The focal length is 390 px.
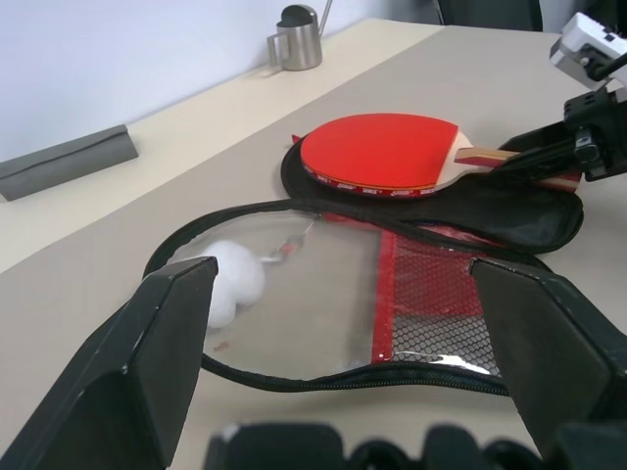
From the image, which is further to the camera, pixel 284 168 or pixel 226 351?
pixel 284 168

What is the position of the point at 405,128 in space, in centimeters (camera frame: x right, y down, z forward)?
(10.0, -11.9, 42.3)

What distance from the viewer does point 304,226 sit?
0.356 m

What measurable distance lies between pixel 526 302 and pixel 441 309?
186 millimetres

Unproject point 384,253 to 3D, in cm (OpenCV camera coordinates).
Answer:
(5.5, 1.3, 30.3)

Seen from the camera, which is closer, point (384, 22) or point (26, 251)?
point (26, 251)

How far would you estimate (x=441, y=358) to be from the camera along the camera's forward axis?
22.6 centimetres

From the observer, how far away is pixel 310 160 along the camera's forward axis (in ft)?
1.304

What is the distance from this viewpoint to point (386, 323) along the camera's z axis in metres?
0.251

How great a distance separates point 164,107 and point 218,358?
21.50 inches

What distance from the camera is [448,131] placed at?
40.5cm

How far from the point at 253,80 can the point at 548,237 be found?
596 millimetres

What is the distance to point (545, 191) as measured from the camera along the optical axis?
1.066 ft

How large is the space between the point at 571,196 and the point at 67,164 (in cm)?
57.1

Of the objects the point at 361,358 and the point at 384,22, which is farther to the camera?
the point at 384,22

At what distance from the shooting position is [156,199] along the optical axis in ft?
1.428

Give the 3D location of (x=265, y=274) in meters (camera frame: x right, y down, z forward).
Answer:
(-0.039, 0.030, 0.313)

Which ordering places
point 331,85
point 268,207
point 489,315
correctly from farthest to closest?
point 331,85 → point 268,207 → point 489,315

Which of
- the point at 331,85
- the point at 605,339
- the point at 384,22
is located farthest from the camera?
the point at 384,22

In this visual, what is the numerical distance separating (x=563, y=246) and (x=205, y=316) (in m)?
0.287

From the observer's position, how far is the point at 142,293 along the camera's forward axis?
72 millimetres

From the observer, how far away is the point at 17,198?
0.489 metres

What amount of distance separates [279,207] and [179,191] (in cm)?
13.9
